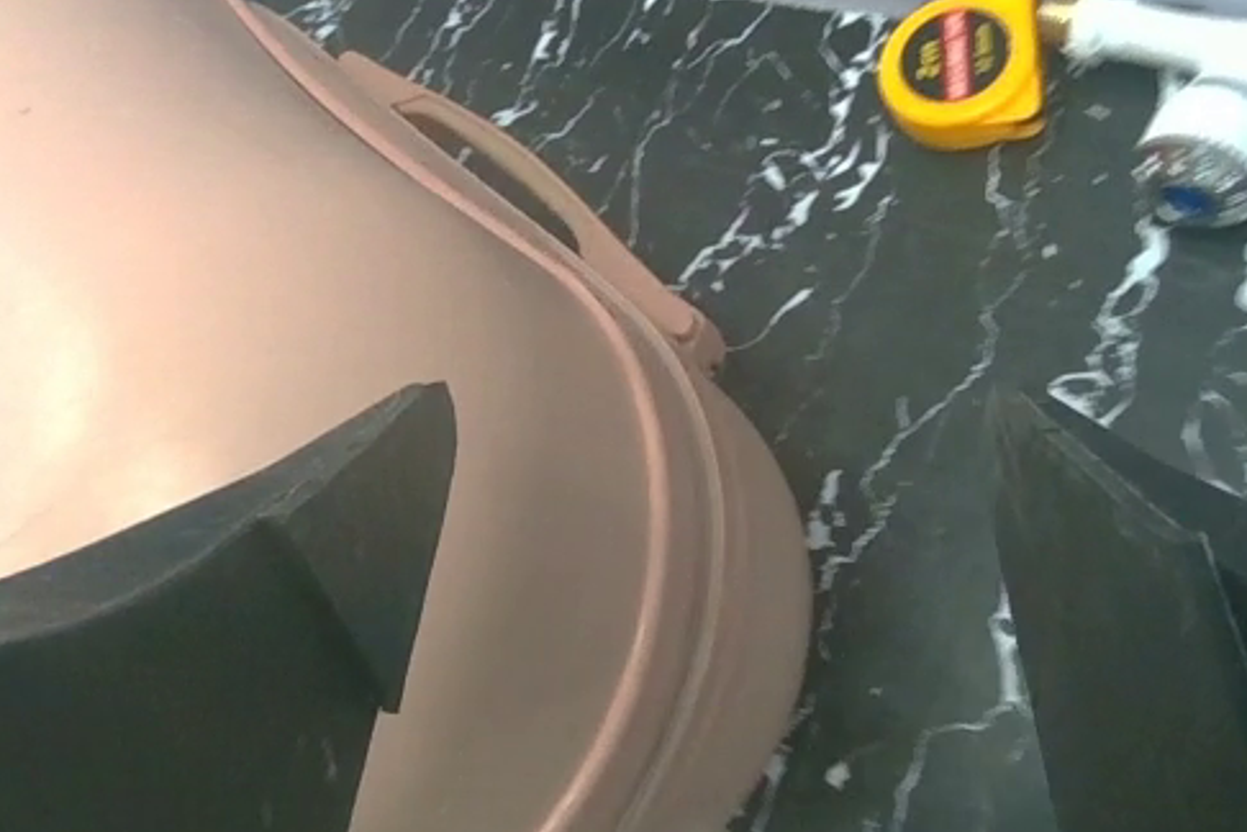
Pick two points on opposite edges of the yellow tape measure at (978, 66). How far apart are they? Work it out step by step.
Real size ≈ 5.7 cm
Opposite edges: (878, 86), (1042, 55)
Size in the image = √((1042 − 878)² + (86 − 55)²) = 167 px
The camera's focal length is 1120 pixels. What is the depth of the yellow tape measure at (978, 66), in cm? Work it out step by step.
Distance = focal length × real size / size in the image = 1120 × 5.7 / 167 = 38.2 cm
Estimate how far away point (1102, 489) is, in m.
0.103
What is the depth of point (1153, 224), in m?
0.357
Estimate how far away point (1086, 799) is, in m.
0.108
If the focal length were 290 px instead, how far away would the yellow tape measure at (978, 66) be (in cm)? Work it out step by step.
Distance = focal length × real size / size in the image = 290 × 5.7 / 167 = 9.9 cm
